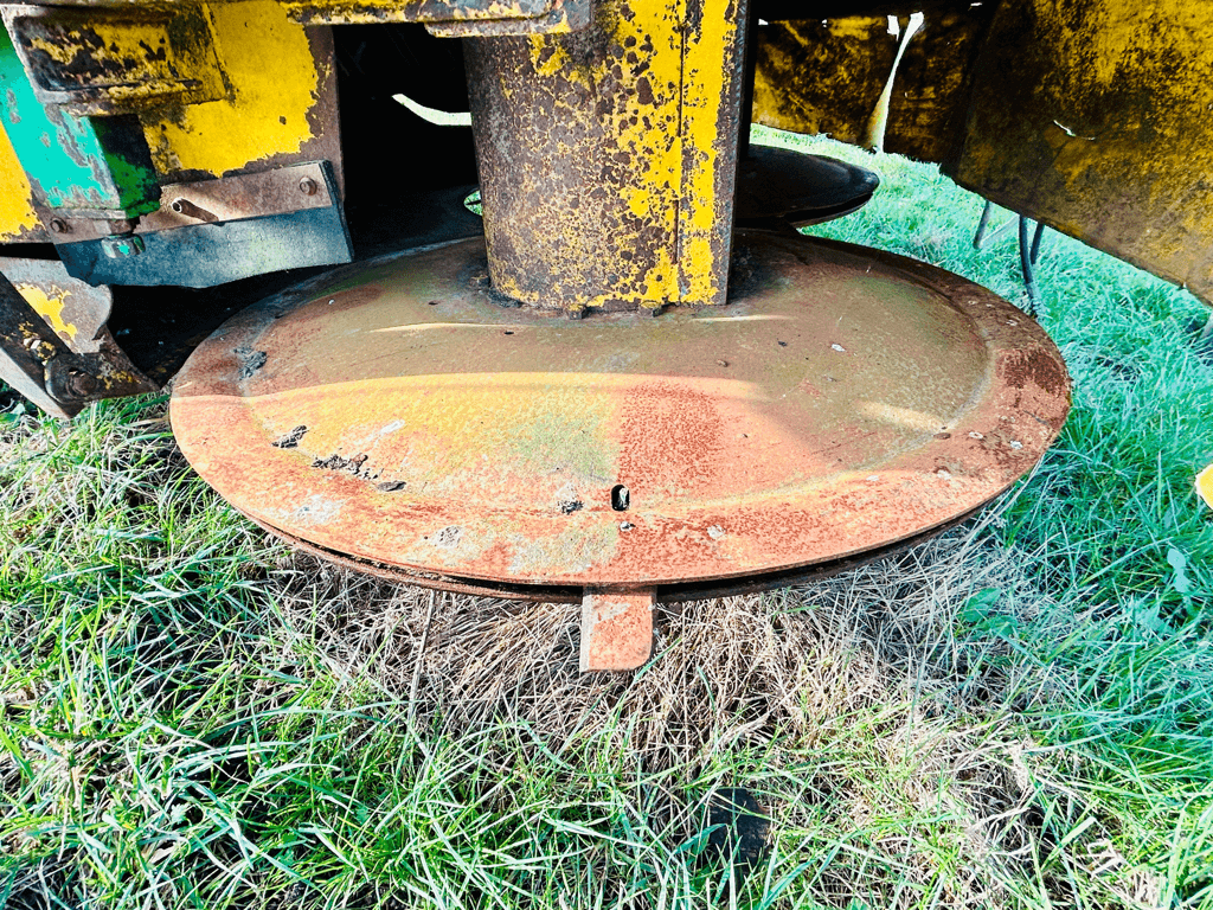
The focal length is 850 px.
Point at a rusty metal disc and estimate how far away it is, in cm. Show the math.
Position in the image: (620, 421)
Edges: (178, 434), (1063, 409)
Span in pixels = sqrt((1063 - 178)**2 + (434 - 409)**2) = 885 px
True span ~ 73.0 cm
Distance from the camera = focal length * true span / span in pixels = 850 * 73.0 / 885 = 70.1 cm
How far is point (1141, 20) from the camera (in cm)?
78.0
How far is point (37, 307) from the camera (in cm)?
88.7
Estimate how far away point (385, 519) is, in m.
0.616
